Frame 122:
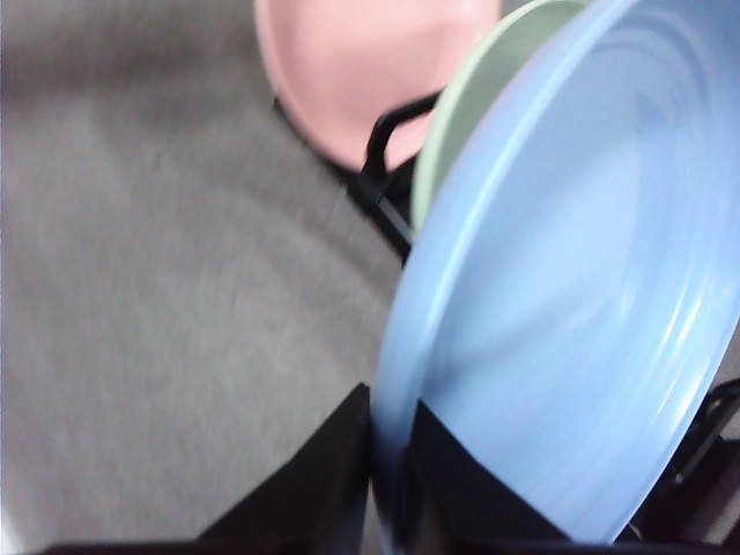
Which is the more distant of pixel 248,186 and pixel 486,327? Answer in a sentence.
Pixel 248,186 sits farther back.
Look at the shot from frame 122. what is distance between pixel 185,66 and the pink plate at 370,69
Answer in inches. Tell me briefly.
5.9 inches
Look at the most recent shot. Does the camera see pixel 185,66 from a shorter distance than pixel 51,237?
no
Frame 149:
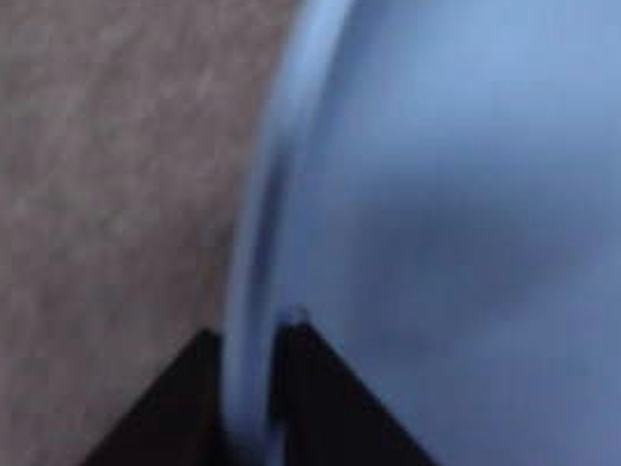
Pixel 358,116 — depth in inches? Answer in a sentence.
That's 5.6 inches.
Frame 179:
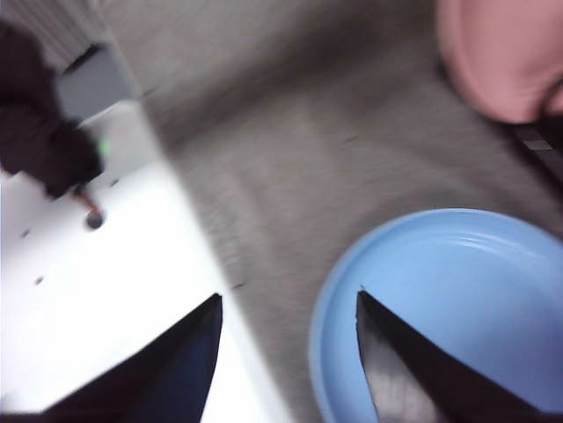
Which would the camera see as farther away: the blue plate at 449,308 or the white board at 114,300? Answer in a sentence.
The white board is deeper.
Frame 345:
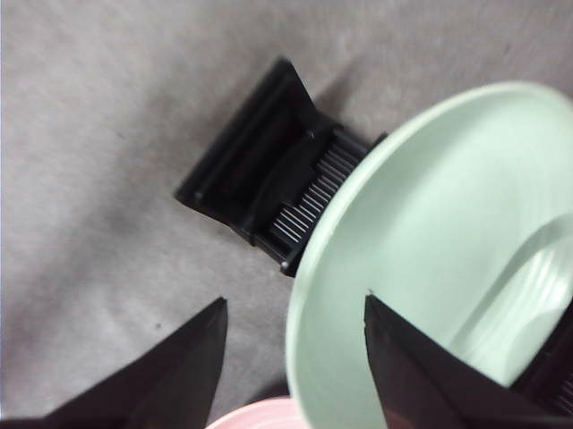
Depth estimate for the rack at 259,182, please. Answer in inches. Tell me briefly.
11.5 inches.
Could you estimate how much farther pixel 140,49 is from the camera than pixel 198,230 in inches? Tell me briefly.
Roughly 2.1 inches farther from the camera.
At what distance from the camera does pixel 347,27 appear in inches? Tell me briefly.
13.5 inches or so.
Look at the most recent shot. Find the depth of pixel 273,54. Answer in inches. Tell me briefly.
Somewhere near 13.9 inches.
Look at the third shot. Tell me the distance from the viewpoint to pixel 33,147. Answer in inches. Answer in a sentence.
I'd estimate 12.3 inches.
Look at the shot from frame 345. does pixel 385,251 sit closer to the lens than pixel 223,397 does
yes
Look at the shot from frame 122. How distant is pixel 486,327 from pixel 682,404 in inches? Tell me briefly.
Around 4.8 inches.
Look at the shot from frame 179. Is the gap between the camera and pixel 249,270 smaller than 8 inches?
no
